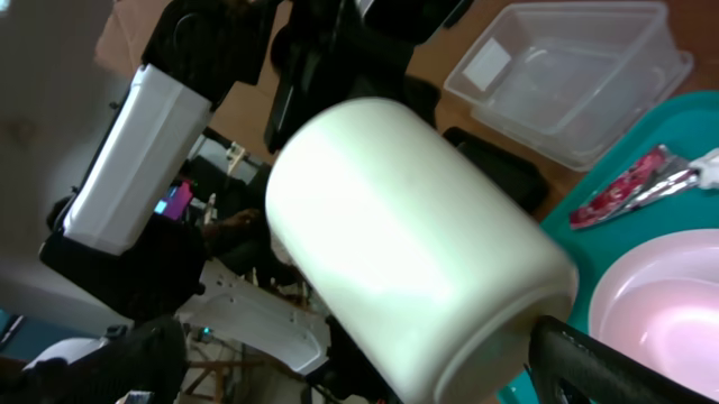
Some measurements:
Robot, how far are your fingertips from the pale pink bowl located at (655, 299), in cm?
40.1 centimetres
